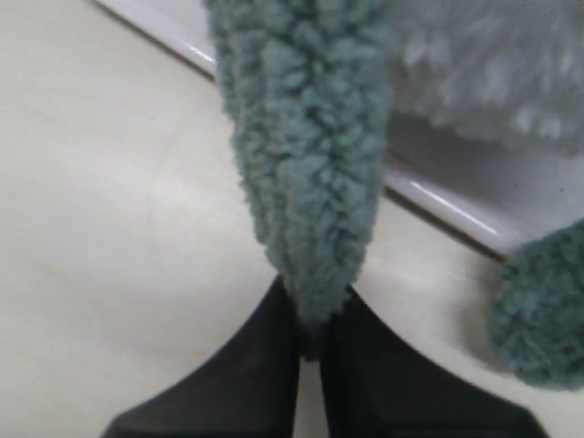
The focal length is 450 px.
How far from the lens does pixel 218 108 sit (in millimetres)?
142

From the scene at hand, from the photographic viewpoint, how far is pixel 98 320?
0.136 metres

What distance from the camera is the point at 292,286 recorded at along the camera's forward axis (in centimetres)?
9.1

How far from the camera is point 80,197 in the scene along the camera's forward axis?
0.468 ft

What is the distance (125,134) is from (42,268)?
49 millimetres

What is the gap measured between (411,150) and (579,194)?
4.8 centimetres

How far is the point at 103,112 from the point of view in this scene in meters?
0.146

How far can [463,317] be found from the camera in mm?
127

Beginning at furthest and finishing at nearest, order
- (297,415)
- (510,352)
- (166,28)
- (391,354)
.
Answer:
1. (166,28)
2. (297,415)
3. (510,352)
4. (391,354)

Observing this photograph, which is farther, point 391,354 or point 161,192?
point 161,192

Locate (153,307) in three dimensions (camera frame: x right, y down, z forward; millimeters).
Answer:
(-41, 32, 136)

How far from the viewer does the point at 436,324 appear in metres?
0.127

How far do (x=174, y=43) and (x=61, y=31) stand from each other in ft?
0.129

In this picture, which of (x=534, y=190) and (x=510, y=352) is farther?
(x=534, y=190)

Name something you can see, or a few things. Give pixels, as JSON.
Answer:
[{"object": "green scarf", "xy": [306, 174]}]

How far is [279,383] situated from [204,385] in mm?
11

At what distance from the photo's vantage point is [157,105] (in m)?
0.144

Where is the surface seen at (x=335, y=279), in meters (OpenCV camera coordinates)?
(0.009, 0.015, 0.087)
